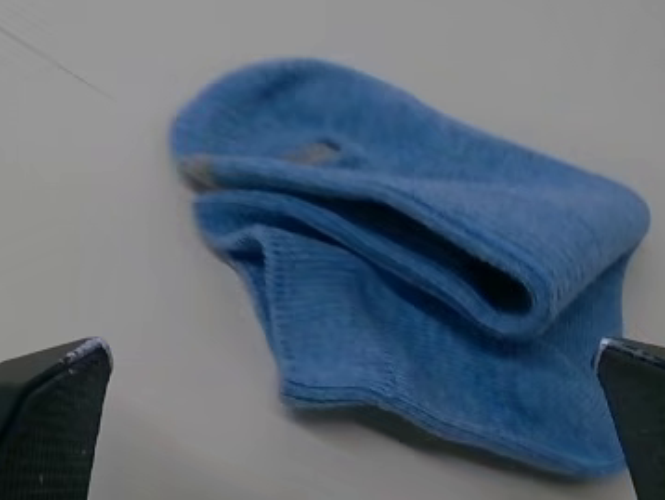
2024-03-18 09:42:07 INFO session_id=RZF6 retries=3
### From this vantage point, how far off is the crumpled light blue sock located at (417, 257)?
The crumpled light blue sock located at (417, 257) appears at a camera distance of 0.160 meters.

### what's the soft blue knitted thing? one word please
sock

### Could you tell me the width of the crumpled light blue sock located at (417, 257)?
To fit around the crumpled light blue sock located at (417, 257), the fingers should spread 0.105 meters.

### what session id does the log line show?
the session id in the log line is RZF6.

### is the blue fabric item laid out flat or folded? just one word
folded

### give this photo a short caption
blue sock between gripper fingers

